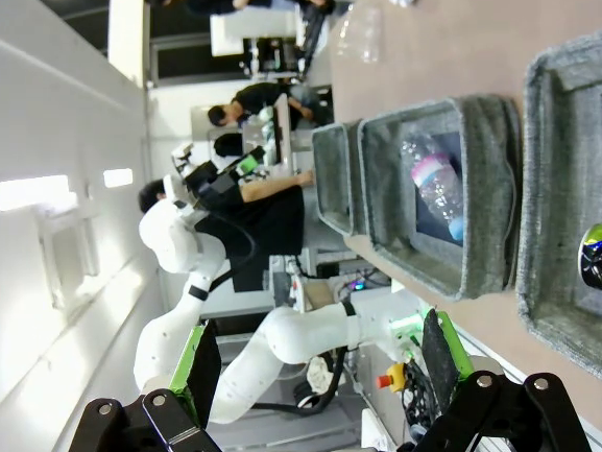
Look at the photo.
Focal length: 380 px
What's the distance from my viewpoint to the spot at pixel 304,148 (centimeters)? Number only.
246.9
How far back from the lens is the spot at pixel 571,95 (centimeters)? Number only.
25.0
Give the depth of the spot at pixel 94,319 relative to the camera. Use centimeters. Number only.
287.9
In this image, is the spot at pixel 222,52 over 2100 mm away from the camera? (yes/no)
Yes.
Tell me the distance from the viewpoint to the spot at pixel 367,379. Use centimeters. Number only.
380.2
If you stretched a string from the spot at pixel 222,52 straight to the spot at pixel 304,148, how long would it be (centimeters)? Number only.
343.0
